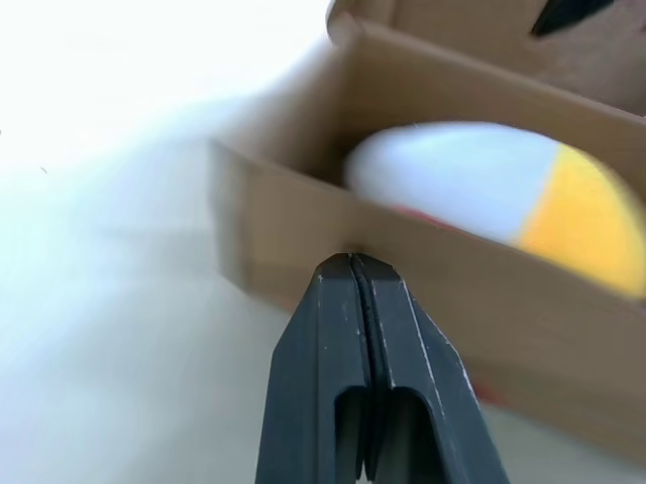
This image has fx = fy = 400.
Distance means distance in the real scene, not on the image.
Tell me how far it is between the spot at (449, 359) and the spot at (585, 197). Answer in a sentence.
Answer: The real-world distance between the spot at (449, 359) and the spot at (585, 197) is approximately 3.1 inches.
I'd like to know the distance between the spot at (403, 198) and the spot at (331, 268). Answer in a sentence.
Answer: A straight line from the spot at (403, 198) to the spot at (331, 268) would be 1.5 inches long.
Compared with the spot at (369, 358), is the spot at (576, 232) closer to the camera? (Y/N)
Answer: N
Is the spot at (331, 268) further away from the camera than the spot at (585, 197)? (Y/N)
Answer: N
